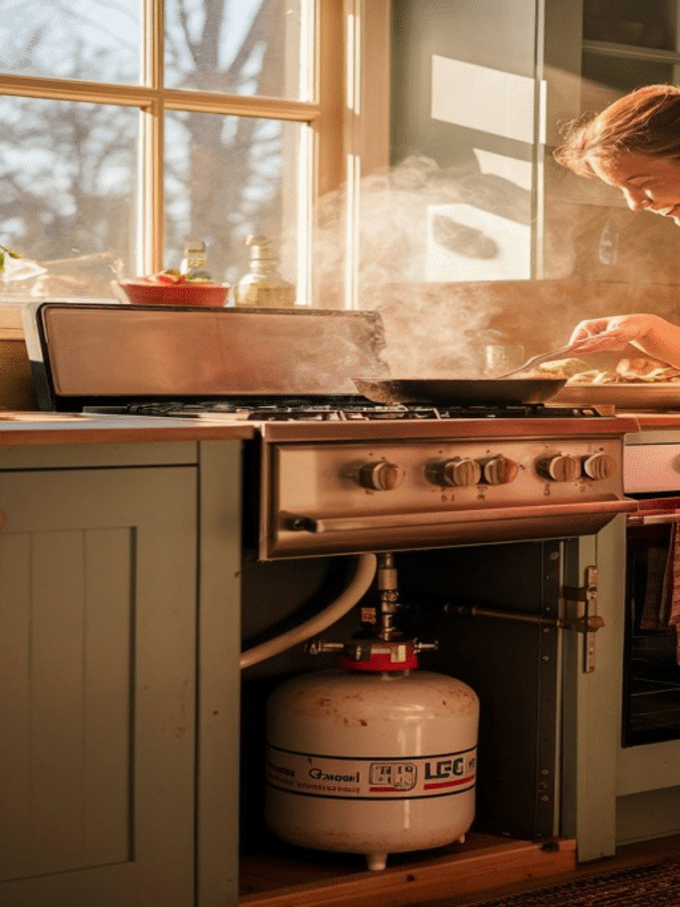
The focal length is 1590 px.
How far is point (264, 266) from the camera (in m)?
3.156
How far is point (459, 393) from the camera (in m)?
2.596
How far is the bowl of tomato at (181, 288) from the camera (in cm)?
293.6
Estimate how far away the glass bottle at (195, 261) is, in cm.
311.1
